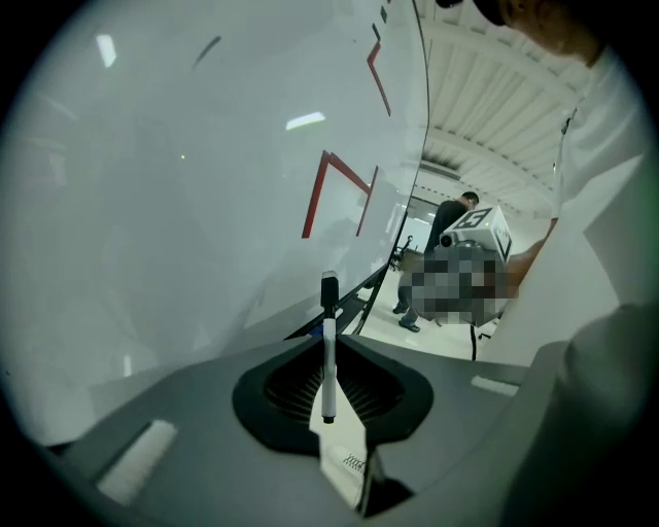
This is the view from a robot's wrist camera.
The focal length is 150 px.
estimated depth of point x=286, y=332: 17.8 centimeters
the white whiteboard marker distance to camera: 10.6 centimeters
